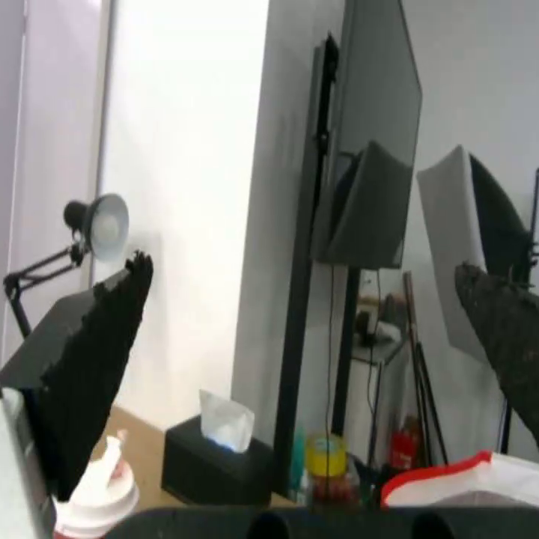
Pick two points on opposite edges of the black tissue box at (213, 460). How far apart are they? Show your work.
True size: about 21.9 cm
Opposite edges: (164, 457), (272, 465)
Apparent size = sqrt((272 - 164)^2 + (465 - 457)^2) = 108 px
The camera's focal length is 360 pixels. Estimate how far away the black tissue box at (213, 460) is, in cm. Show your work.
Distance = focal length * true size / apparent size = 360 * 21.9 / 108 = 73.0 cm
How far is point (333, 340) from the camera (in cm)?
138.4
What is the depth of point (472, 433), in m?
2.56
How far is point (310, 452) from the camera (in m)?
1.05
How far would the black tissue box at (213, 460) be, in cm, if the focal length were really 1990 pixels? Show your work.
Distance = focal length * true size / apparent size = 1990 * 21.9 / 108 = 403.5 cm
